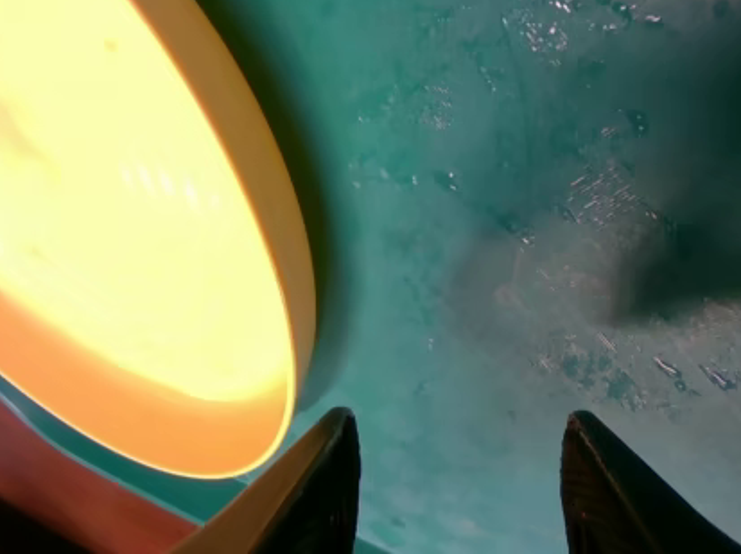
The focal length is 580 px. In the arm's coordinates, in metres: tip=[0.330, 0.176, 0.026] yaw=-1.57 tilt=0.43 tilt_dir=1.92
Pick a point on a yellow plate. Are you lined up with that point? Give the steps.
Yellow plate: at (97, 241)
Going straight down, the gripper lands at: (519, 321)
Gap right in the image ~ -0.130 m
Gap up in the image ~ -0.015 m (measured in the arm's xy plane; from this camera angle, the point appears above the landing spot)
Image right, in the arm's axes = (cos(yaw), sin(yaw)) = (cos(-1.57), sin(-1.57)) = (0.001, -1.000)
Image up, in the arm's axes = (-sin(yaw), cos(yaw)) = (1.000, 0.001)
Move = gap right * image right + gap up * image up = -0.130 * (0.001, -1.000) + (-0.015) * (1.000, 0.001) = (-0.015, 0.130) m
New position = tip + move = (0.330, 0.176) + (-0.015, 0.130) = (0.315, 0.306) m
Distance to move = sqrt((-0.015)**2 + 0.130**2) = 0.131 m
Lined up (within 0.02 m)? 0.131 >= 0.02, so no
